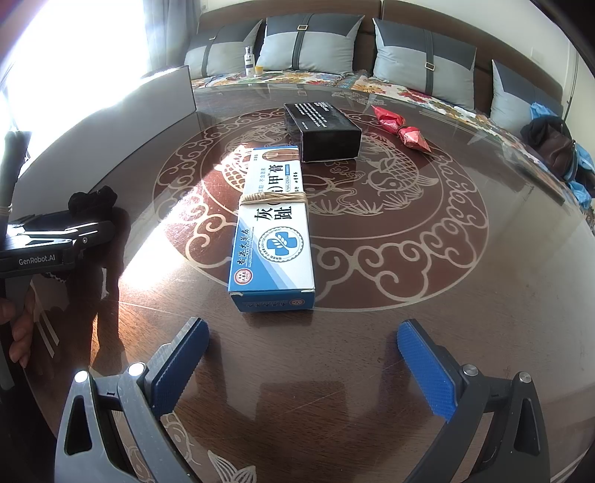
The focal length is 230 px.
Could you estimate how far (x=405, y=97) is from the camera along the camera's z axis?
0.659 meters

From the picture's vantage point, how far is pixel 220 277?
0.133 m

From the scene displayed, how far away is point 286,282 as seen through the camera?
0.339ft

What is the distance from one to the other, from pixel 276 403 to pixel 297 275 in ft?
0.207

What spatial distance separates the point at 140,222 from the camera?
6.46 inches

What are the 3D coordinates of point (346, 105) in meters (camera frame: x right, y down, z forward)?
(0.079, -0.260, 0.330)

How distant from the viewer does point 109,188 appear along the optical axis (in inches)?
6.15

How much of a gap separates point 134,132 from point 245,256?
1.049 ft

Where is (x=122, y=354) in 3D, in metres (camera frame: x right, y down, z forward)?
(-0.110, 0.061, 0.099)

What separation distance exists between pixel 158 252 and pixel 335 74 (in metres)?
1.177

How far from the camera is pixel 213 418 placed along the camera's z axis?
3.34 inches

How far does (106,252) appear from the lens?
14.5cm

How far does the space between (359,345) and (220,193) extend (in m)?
0.156

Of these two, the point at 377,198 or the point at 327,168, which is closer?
the point at 377,198

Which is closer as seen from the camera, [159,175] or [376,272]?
[376,272]

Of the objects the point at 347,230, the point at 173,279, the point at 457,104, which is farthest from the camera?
the point at 457,104

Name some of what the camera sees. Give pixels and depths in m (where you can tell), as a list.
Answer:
- red wrapped packet (402,128): 0.232 m
- round table (427,316): 0.116 m
- shut black box (322,131): 0.179 m
- blue-and-white box (273,230): 0.122 m
- rubber band (273,197)

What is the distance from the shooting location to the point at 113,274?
0.436 ft
